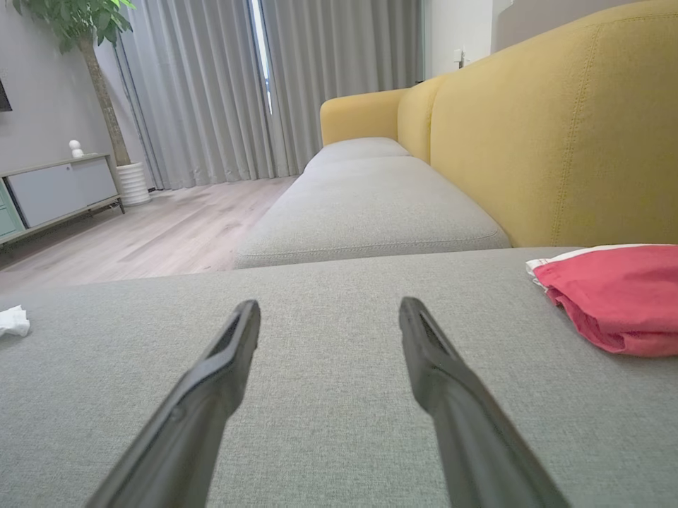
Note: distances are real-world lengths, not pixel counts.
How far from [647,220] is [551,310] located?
39.2 centimetres

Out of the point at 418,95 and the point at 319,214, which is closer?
the point at 319,214

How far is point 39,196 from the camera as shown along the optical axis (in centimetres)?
210.8

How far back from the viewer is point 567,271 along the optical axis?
0.335m

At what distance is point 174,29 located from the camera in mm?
3381

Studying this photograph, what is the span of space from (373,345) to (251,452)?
127mm

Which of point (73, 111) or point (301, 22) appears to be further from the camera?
point (301, 22)

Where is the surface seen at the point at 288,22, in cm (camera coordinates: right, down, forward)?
(-47.0, -213.0, 333.0)

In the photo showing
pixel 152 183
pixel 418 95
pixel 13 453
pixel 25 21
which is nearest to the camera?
pixel 13 453

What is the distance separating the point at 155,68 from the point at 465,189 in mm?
3709

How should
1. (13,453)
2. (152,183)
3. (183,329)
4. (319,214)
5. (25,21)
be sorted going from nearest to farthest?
(13,453) → (183,329) → (319,214) → (25,21) → (152,183)

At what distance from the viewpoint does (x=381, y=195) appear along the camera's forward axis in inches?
33.86

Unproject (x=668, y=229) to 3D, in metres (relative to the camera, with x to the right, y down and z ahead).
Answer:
(0.530, -0.039, 0.567)

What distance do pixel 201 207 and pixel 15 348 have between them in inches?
102.28

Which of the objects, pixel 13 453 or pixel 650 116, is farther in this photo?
pixel 650 116

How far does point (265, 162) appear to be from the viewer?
379.3cm

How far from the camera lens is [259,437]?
215mm

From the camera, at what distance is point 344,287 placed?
1.298 feet

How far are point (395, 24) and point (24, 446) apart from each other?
386.3 centimetres

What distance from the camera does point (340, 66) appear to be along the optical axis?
11.283 feet

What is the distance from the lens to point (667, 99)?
500 mm

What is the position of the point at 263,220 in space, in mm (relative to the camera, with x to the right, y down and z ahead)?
(-181, -79, 835)

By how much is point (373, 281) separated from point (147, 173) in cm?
420.4
